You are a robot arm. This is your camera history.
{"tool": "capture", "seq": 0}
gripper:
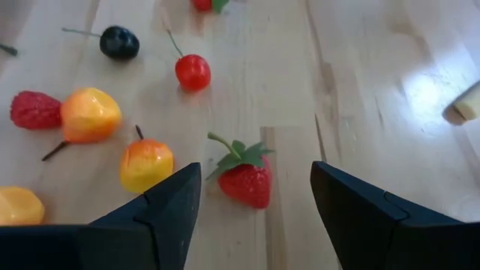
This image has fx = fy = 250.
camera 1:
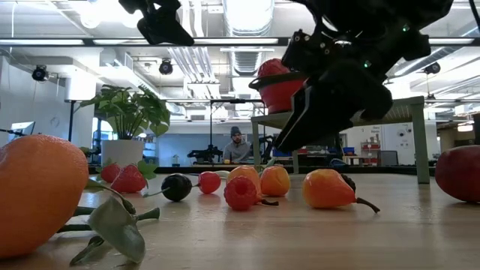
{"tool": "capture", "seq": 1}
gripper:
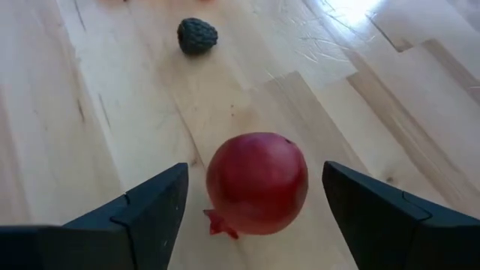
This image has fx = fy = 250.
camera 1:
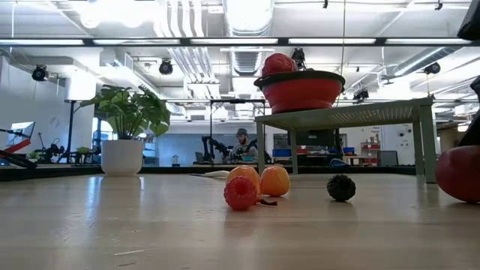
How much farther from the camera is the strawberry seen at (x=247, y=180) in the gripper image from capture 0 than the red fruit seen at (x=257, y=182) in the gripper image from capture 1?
3.4 centimetres
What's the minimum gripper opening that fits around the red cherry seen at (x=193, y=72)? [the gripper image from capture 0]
2.3 centimetres
